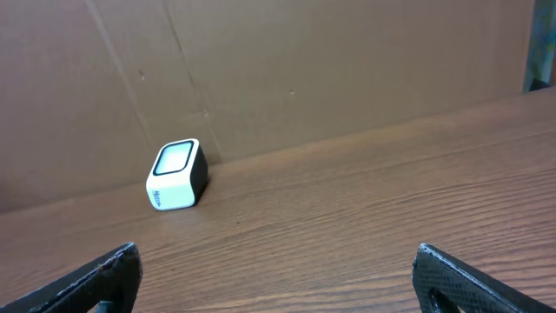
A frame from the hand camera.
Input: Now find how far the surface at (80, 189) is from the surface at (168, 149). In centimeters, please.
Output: 32.9 centimeters
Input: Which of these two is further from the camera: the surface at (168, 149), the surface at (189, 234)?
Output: the surface at (168, 149)
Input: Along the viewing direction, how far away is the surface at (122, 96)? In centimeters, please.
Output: 61.1 centimeters
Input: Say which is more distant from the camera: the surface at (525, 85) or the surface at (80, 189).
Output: the surface at (80, 189)
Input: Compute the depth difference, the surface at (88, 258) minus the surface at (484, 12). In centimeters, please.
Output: -6.9 centimeters
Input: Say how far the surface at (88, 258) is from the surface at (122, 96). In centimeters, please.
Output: 33.5 centimeters
